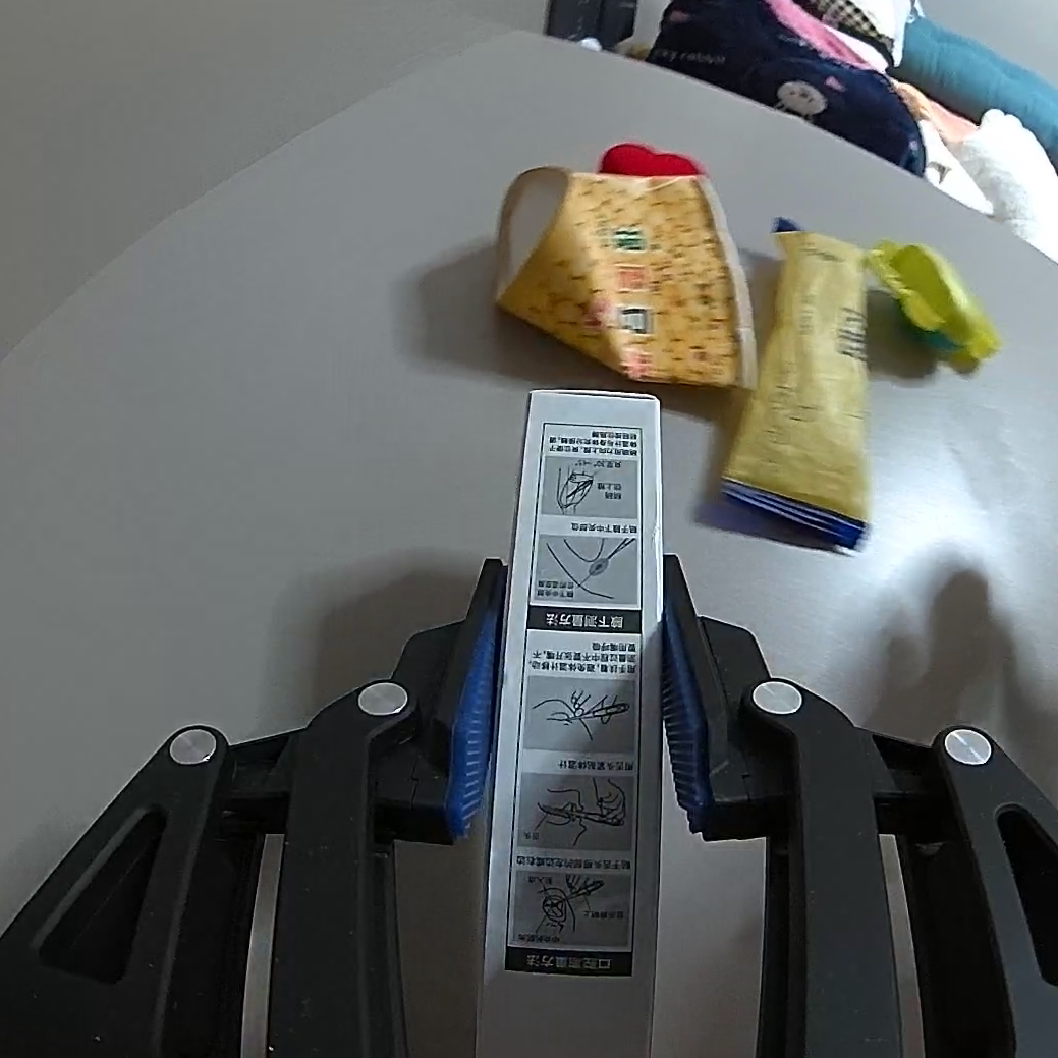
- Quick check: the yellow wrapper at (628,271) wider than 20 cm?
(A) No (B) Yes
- A
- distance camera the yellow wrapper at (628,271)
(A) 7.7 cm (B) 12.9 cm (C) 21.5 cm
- C
